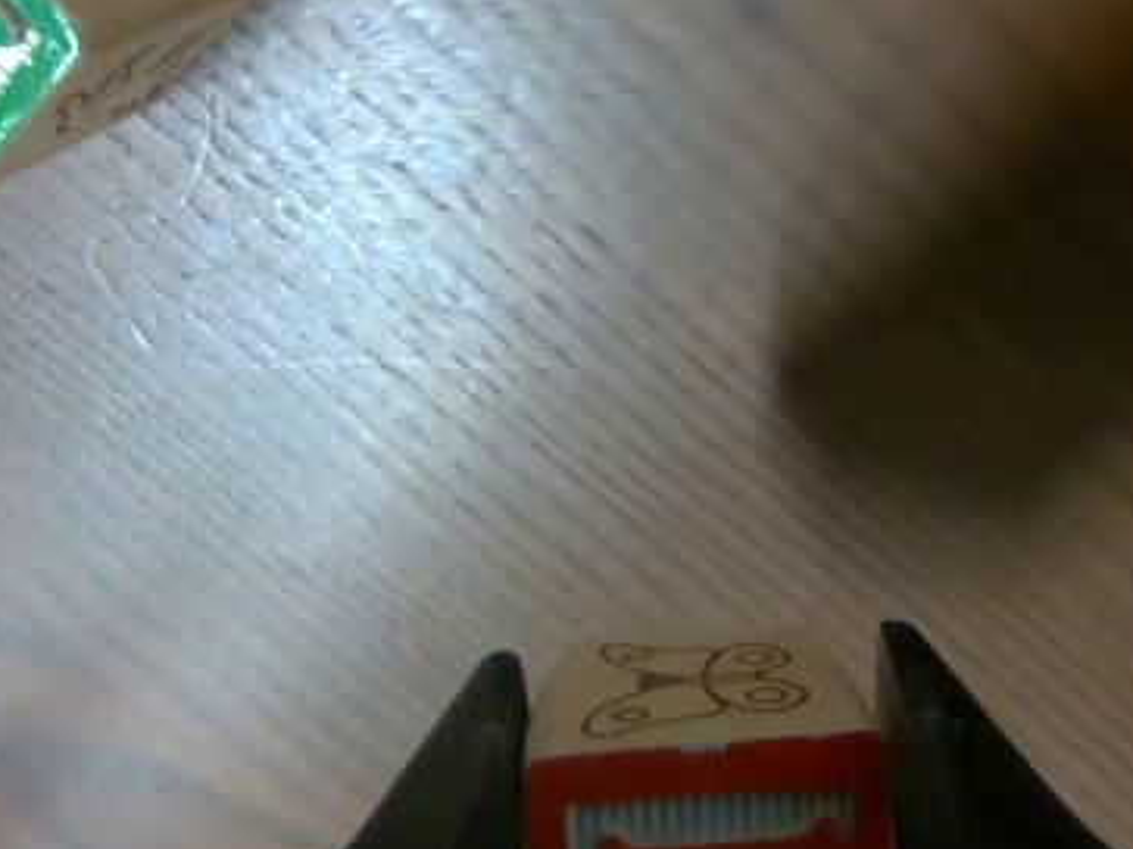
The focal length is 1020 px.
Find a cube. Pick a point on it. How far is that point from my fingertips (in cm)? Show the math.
Where the fingertips would meet: at (668, 723), depth ≈ 9.5 cm
Cube: at (703, 741), depth ≈ 6.8 cm
Ahead = object depth − fingertip depth = 6.8 − 9.5 = -2.7 cm
Right of the fingertips ≈ 0.2 cm
Down from the fingertips ≈ -0.9 cm
Total distance = √(ahead² + right² + down²) = √((-2.7)² + 0.2² + (-0.9)²) = 2.9 cm
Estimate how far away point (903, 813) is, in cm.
7.8
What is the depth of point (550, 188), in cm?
11.6
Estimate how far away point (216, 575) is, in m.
0.159
